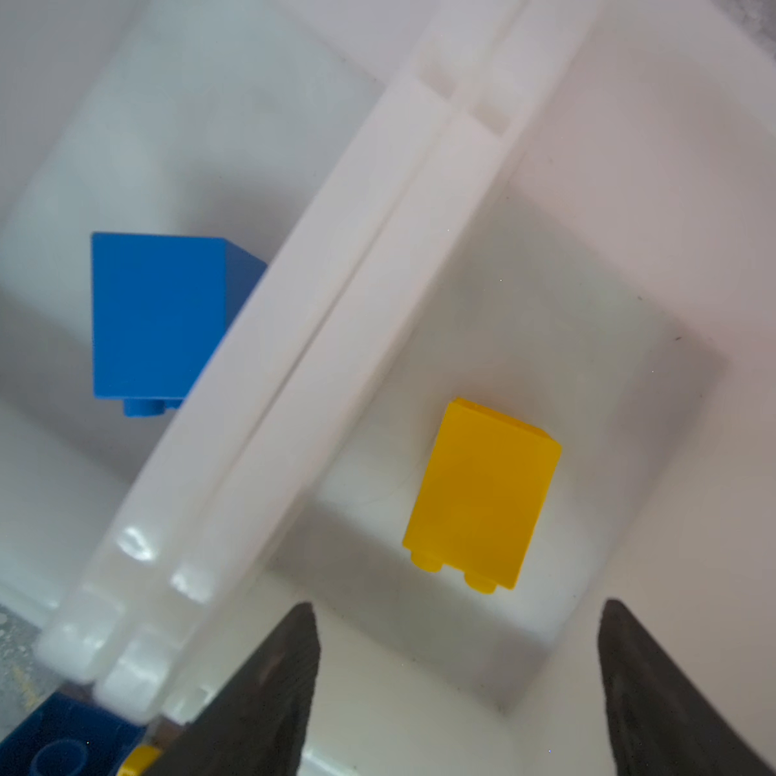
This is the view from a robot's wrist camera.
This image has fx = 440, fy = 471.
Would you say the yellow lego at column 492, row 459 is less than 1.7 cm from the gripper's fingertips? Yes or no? No.
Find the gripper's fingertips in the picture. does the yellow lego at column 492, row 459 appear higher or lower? Higher.
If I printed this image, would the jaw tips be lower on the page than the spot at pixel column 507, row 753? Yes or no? No.
